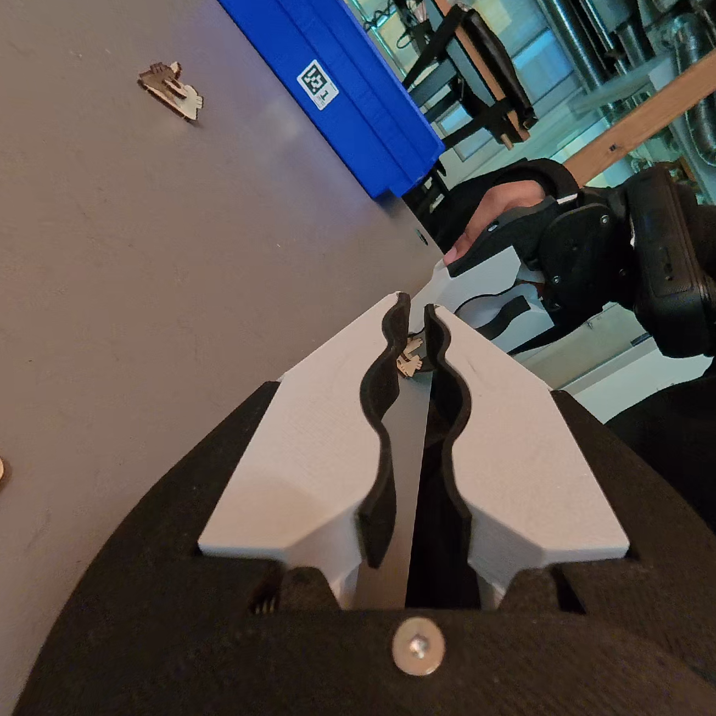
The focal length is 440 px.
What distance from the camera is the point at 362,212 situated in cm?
47.1

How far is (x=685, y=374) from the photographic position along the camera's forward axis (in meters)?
2.579

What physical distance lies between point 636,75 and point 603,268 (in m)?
4.858

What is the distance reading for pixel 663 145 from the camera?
14.360 ft

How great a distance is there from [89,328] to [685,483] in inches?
11.78

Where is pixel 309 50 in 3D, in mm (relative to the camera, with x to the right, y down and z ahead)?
(-46, -333, 482)

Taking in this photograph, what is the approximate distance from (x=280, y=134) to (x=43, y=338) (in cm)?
33.3

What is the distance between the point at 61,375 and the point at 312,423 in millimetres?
82

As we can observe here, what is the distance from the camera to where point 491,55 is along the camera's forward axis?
1425mm

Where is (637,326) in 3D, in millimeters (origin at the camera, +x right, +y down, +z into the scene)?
(2280, -254, 3261)

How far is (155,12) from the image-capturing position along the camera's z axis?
331 millimetres

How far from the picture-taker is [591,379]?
9.483ft

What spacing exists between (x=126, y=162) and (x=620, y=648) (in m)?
0.236

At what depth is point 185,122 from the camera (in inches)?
10.72

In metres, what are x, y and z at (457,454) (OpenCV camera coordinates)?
(0.019, 0.017, 0.078)

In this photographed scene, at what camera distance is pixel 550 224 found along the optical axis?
0.231 m

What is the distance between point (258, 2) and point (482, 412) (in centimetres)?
56.0

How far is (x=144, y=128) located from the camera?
23.5 centimetres

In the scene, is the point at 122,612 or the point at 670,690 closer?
the point at 670,690
